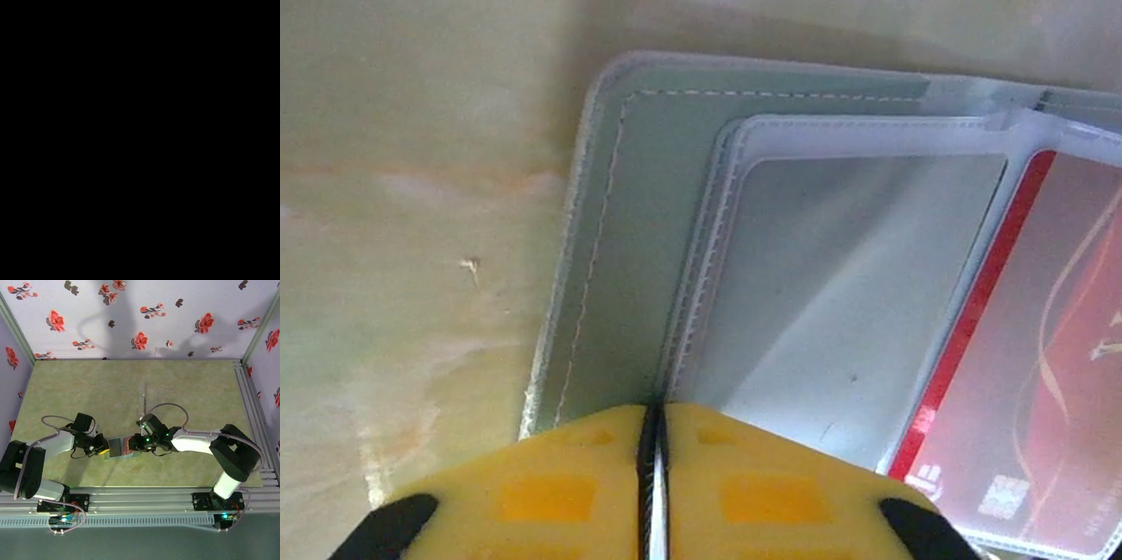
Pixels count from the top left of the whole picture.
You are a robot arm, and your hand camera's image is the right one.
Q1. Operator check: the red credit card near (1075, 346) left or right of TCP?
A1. Right

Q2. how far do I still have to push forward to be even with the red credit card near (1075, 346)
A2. ~26 mm

